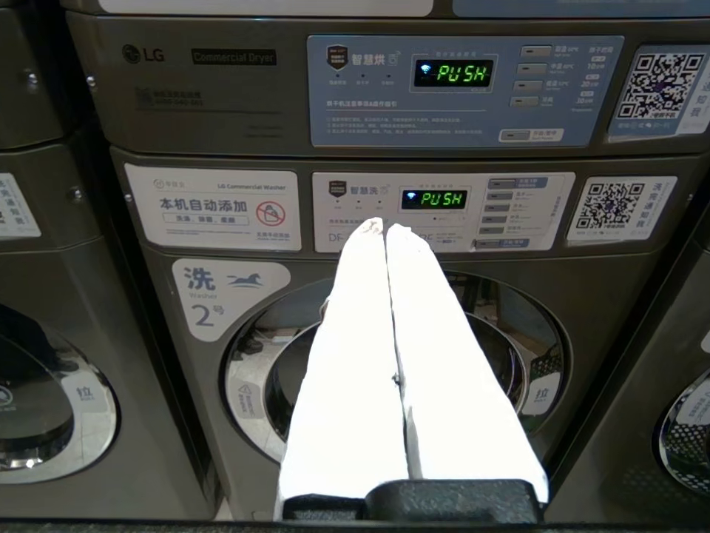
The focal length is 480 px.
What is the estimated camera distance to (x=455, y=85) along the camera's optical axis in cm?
45.7

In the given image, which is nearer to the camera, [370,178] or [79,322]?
[370,178]

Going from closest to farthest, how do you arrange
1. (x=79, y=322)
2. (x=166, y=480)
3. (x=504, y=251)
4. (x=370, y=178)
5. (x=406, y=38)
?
(x=406, y=38)
(x=370, y=178)
(x=504, y=251)
(x=79, y=322)
(x=166, y=480)

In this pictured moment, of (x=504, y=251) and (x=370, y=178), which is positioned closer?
(x=370, y=178)

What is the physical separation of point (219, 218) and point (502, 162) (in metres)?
0.31

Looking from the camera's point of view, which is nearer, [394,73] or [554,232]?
[394,73]

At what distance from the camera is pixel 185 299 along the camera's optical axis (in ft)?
2.08

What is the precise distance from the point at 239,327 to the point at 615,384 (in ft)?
2.00

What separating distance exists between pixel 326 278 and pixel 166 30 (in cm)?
31.4

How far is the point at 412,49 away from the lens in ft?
1.42

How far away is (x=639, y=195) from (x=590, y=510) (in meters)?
0.75

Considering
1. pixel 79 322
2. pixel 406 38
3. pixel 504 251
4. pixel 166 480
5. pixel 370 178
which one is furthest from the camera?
pixel 166 480

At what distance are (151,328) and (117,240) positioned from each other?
0.17 meters

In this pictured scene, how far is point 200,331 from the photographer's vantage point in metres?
0.67

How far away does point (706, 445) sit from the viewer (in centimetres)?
82.1

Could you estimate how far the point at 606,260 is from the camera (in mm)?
610

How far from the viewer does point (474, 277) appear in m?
0.62

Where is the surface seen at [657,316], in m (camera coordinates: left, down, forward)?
(-0.428, 0.071, 0.701)

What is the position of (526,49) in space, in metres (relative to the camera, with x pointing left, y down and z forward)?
(-0.151, -0.191, 0.437)

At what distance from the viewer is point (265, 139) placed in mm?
486

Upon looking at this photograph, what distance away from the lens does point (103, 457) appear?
882mm

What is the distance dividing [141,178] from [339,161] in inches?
8.47

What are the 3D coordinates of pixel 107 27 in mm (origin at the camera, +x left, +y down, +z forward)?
(216, -209, 421)
